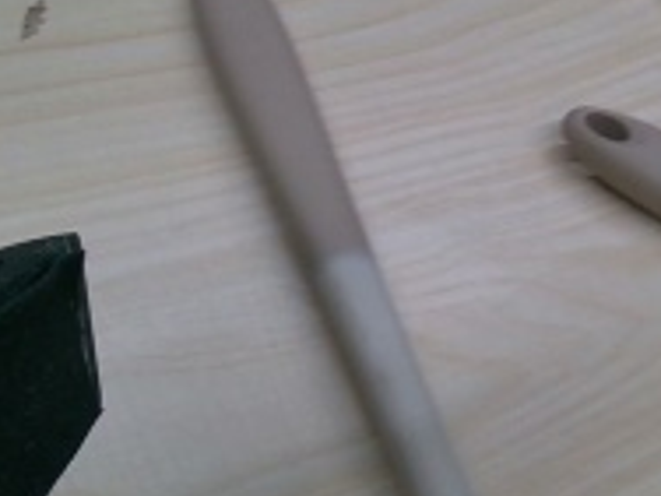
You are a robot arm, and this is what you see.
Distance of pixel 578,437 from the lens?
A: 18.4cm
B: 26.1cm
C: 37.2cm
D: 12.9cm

A

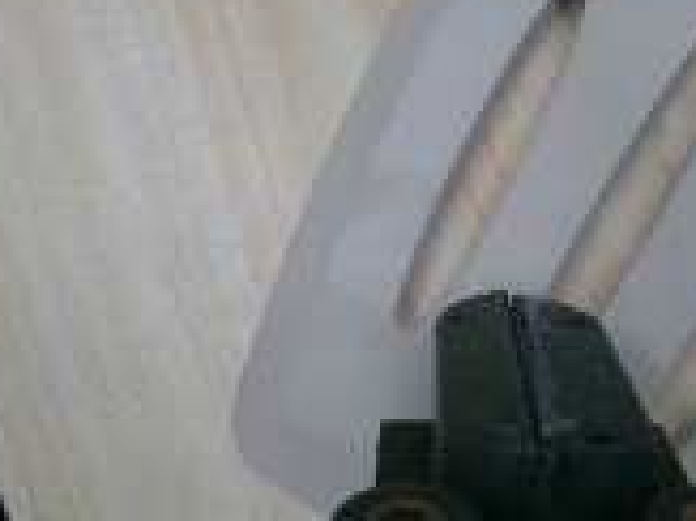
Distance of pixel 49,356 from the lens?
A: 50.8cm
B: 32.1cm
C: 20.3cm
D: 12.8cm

D

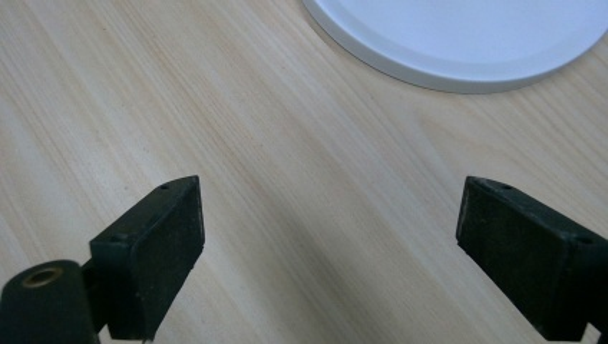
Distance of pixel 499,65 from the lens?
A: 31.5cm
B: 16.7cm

B

